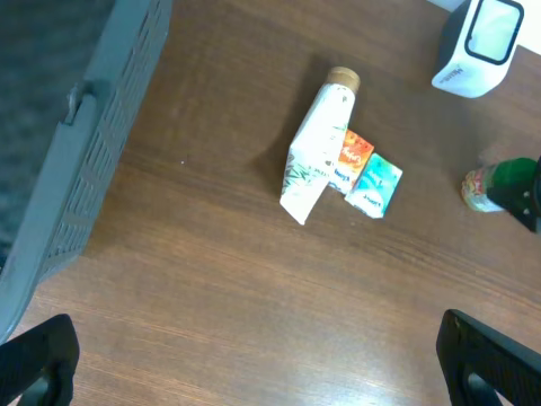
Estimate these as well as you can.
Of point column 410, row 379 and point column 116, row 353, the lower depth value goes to point column 116, row 353.
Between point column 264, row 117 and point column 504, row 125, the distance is 40.0 cm.
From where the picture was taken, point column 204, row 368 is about 44.1 cm away.
